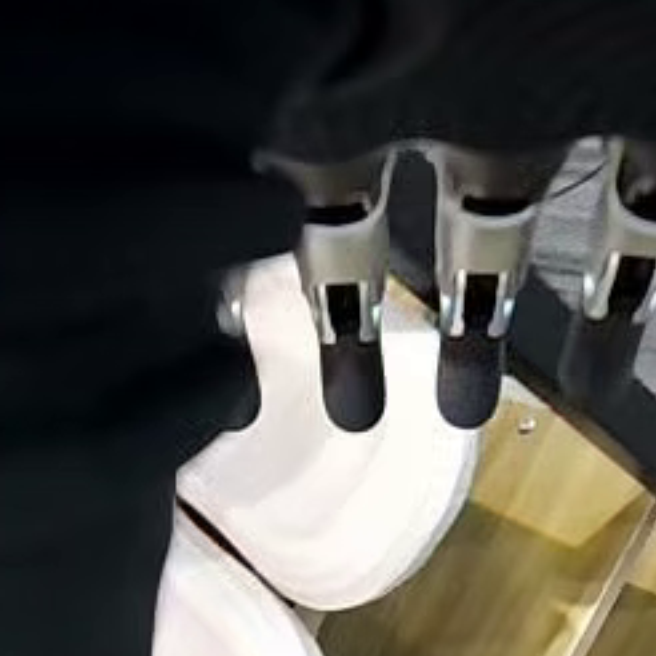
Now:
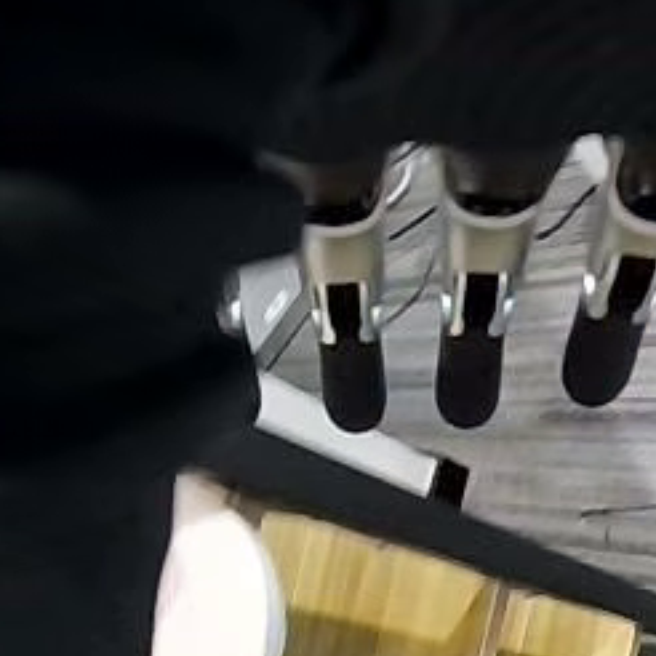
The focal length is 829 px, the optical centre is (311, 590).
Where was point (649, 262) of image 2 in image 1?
on the gripper
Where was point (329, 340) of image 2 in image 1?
on the gripper
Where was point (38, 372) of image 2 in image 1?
on the gripper
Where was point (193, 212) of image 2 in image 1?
on the gripper
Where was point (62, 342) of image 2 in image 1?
on the gripper
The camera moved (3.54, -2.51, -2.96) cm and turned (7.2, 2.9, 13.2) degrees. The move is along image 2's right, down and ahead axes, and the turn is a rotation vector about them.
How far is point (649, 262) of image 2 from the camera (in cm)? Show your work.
Same point in image 1: it moves with the camera, so can't triangulate
Estimated depth ≈ 13.7 cm
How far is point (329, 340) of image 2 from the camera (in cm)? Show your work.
Same point in image 1: it moves with the camera, so can't triangulate
Estimated depth ≈ 16.2 cm
